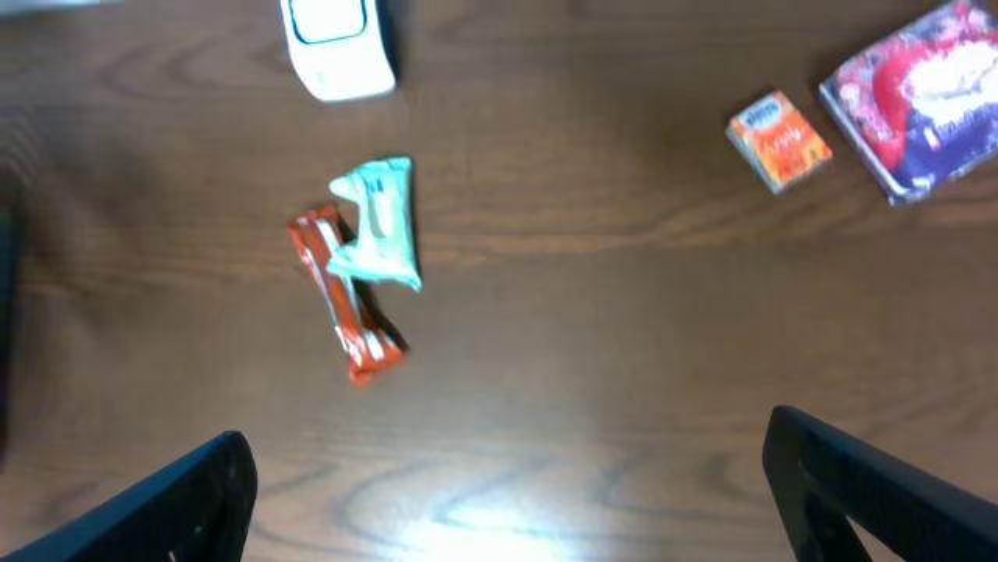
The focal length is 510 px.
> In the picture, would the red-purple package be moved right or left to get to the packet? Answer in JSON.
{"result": "left"}
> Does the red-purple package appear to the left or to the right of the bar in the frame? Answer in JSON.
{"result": "right"}
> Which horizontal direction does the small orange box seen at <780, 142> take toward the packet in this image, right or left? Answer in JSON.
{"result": "left"}
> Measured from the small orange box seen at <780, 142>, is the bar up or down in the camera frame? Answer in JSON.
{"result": "down"}
